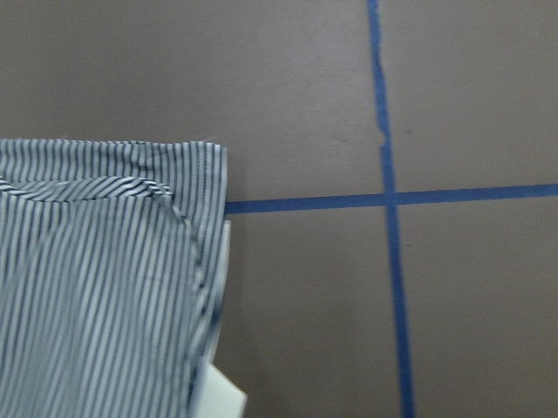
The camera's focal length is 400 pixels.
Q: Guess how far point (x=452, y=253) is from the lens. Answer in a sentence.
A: Point (x=452, y=253) has a depth from the camera of 31.7 centimetres.
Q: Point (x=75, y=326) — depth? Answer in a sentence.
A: Measured from the camera, point (x=75, y=326) is 29.0 centimetres away.
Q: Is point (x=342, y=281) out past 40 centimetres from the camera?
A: No.
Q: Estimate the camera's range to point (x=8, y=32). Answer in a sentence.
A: The photo places point (x=8, y=32) at a depth of 35.2 centimetres.
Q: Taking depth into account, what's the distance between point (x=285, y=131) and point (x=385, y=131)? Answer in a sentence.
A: Measured in 3D, the distance from point (x=285, y=131) to point (x=385, y=131) is 8.4 centimetres.
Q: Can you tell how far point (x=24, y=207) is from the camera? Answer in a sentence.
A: From where the picture was taken, point (x=24, y=207) is about 30.6 centimetres away.
